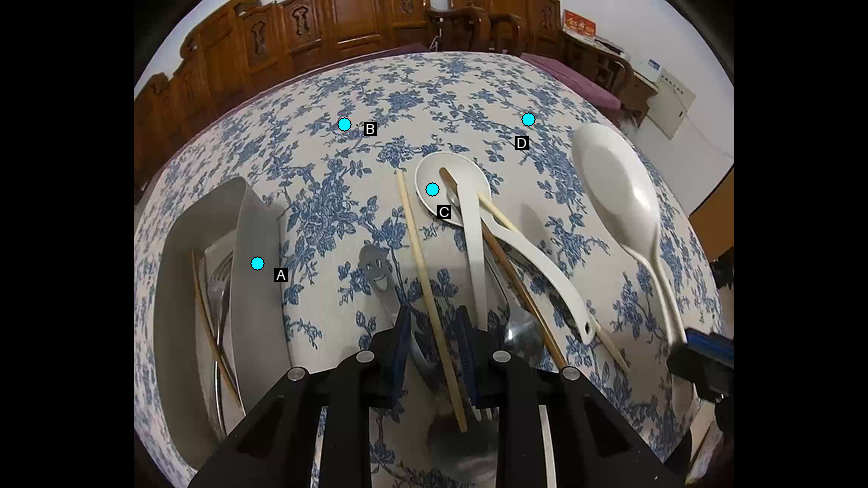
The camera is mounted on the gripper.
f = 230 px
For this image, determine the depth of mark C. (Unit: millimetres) 159
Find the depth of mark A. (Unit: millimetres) 116
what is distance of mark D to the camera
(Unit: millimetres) 238
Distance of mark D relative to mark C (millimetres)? 191
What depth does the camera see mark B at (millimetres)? 228
